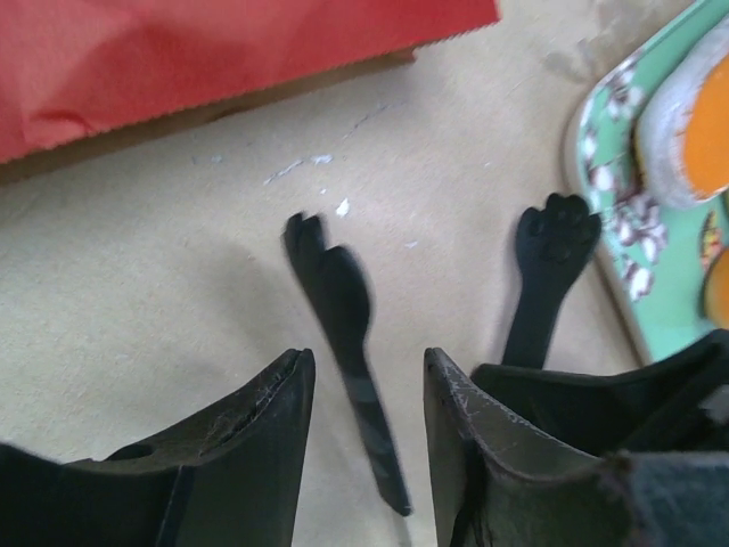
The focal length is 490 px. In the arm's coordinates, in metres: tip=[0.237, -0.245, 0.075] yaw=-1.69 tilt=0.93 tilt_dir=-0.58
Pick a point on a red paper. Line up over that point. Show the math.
Red paper: pixel (34, 73)
Spot straight below the gripper: (296, 331)
Error right in the image ≈ -0.081 m
Error up in the image ≈ 0.069 m
Image right, in the arm's axes = (cos(yaw), sin(yaw)) = (cos(-1.69), sin(-1.69)) = (-0.119, -0.993)
Image up, in the arm's axes = (-sin(yaw), cos(yaw)) = (0.993, -0.119)
Move = error right × image right + error up × image up = -0.081 × (-0.119, -0.993) + 0.069 × (0.993, -0.119) = (0.078, 0.072) m
Target = tip + move = (0.237, -0.245) + (0.078, 0.072) = (0.315, -0.173) m
Length of the move = √(0.078² + 0.072²) = 0.106 m
Lined up before moving (within 0.02 m)? 0.106 ≥ 0.02, so no
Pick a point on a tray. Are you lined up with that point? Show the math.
Tray: pixel (661, 244)
Spot straight below the gripper: (296, 331)
Error right in the image ≈ 0.240 m
Error up in the image ≈ 0.040 m
Image right, in the arm's axes = (cos(yaw), sin(yaw)) = (cos(-1.69), sin(-1.69)) = (-0.119, -0.993)
Image up, in the arm's axes = (-sin(yaw), cos(yaw)) = (0.993, -0.119)
Move = error right × image right + error up × image up = 0.240 × (-0.119, -0.993) + 0.040 × (0.993, -0.119) = (0.011, -0.243) m
Target = tip + move = (0.237, -0.245) + (0.011, -0.243) = (0.248, -0.488) m
Length of the move = √(0.011² + (-0.243)²) = 0.243 m
Lined up (within 0.02 m)? 0.243 ≥ 0.02, so no
